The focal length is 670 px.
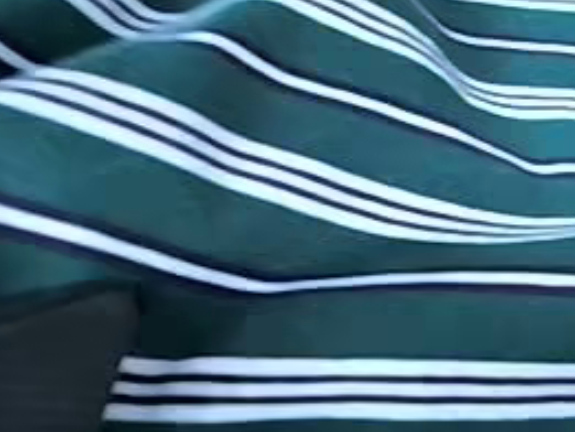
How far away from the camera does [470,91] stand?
15.6cm

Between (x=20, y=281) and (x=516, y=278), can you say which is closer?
(x=20, y=281)

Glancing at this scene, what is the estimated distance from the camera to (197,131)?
123 millimetres

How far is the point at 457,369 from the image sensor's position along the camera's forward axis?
117 mm

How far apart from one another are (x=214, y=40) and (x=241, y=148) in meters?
0.022

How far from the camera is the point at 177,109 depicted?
0.123 metres

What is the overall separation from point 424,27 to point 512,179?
0.145 ft

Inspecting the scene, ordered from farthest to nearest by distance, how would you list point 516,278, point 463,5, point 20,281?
point 463,5 > point 516,278 > point 20,281

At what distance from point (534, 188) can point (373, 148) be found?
0.040 meters

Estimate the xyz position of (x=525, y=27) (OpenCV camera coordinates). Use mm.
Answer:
(66, -52, 180)

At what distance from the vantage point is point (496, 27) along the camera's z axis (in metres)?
0.179

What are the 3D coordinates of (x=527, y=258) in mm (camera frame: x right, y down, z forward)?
(49, 9, 132)

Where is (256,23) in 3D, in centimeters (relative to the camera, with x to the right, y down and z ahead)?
(-0.6, -3.8, 13.7)

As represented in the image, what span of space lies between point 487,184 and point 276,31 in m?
0.054

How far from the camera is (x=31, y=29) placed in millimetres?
141

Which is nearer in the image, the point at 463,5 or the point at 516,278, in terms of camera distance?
the point at 516,278

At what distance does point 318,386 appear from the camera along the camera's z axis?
0.114m

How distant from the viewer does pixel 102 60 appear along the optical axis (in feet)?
0.408

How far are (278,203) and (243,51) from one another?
3.1cm

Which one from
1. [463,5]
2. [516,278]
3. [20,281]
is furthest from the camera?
[463,5]

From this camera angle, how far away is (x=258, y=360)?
0.117 m

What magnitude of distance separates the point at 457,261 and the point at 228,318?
0.046m
